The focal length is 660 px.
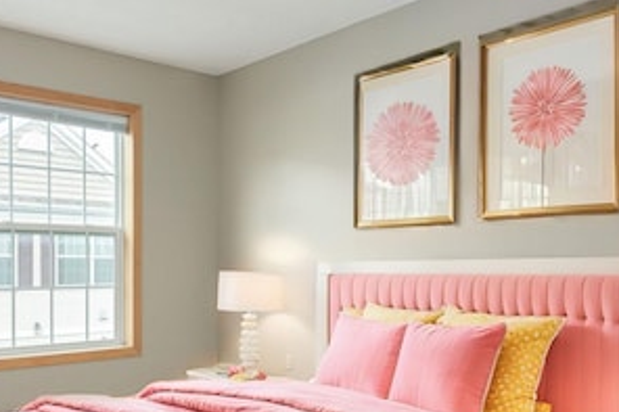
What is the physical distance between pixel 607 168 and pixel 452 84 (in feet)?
2.81

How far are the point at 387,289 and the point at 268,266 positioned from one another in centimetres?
109

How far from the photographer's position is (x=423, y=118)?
358cm

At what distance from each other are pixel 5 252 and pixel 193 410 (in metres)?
2.03

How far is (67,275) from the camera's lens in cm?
406

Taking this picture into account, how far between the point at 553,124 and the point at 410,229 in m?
0.86

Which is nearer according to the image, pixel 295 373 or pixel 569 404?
pixel 569 404

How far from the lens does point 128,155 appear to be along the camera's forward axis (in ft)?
14.3

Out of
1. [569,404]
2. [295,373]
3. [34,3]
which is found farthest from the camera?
[295,373]

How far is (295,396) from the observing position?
230 cm

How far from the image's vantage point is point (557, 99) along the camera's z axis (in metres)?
3.10

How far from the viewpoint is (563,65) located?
122 inches

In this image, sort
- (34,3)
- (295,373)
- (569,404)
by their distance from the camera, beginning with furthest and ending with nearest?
(295,373)
(34,3)
(569,404)

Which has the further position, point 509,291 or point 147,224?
point 147,224

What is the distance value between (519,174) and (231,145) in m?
2.16

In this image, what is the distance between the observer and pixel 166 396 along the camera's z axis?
252 centimetres

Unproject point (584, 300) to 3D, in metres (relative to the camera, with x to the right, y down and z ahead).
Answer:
(1.10, 0.40, 2.85)

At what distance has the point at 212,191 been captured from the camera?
4.75 metres

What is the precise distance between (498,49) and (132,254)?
2471mm

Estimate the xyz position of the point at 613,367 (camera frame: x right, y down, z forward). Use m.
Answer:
(1.18, 0.64, 2.74)

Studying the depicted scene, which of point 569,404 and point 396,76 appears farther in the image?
point 396,76

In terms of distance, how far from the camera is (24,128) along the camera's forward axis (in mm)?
3899

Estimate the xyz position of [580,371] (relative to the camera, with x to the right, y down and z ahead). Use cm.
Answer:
(109, 68, 282)
